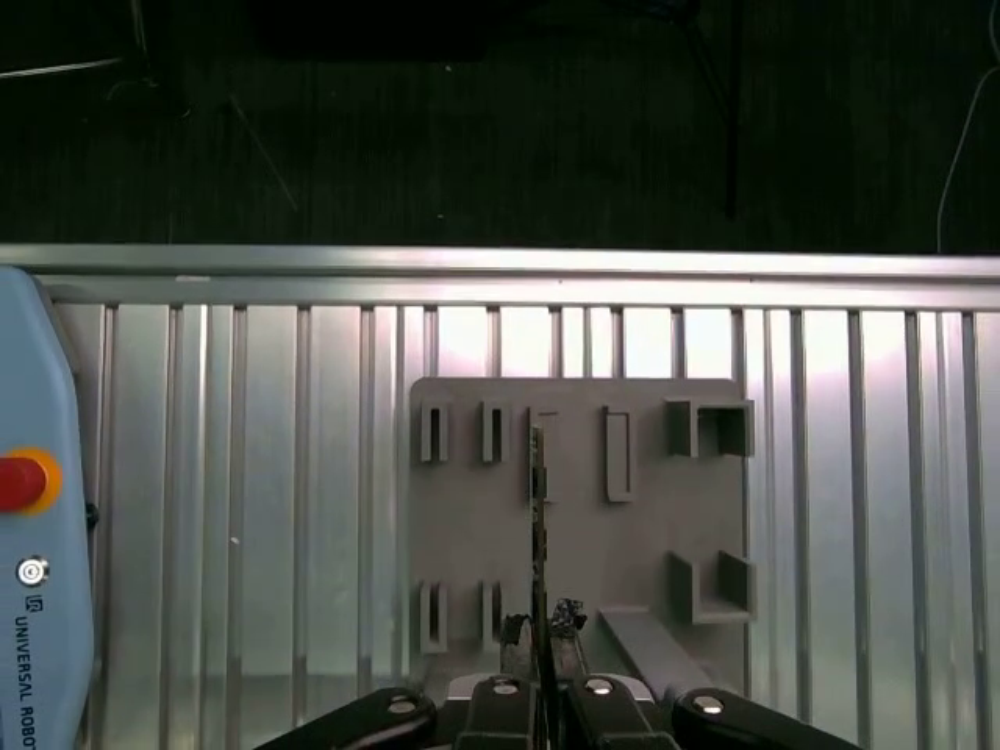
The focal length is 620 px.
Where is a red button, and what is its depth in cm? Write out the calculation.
Location: (22, 475)
Opposite edges: (23, 458), (23, 510)
Span in the image = 510 - 458 = 52 px
Physical span: about 2.7 cm
Distance from the camera = focal length * physical span / span in the image = 620 * 2.7 / 52 = 32.2 cm
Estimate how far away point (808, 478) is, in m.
0.395
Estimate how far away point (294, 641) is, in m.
0.376
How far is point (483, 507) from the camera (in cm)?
38.0
